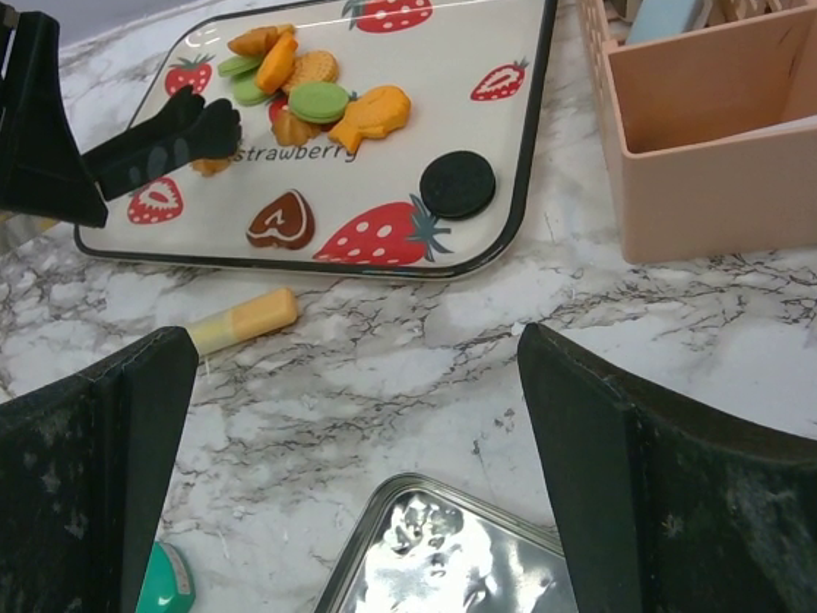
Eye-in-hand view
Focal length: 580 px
From the viewpoint of this photo, the brown heart cookie at pixel (285,224) is 38.0 cm away.
From the viewpoint of this photo, the silver tin is 26.2 cm away.
From the viewpoint of this photo, the black round cookie at pixel (458,182) is 34.5 cm away.
The estimated width of the black round cookie at pixel (458,182) is 4.6 cm.
A gripper closing on the brown heart cookie at pixel (285,224) needs an opening of about 4.6 cm.
The brown heart cookie at pixel (285,224) lies at a distance from the black round cookie at pixel (458,182) of about 11.7 cm.
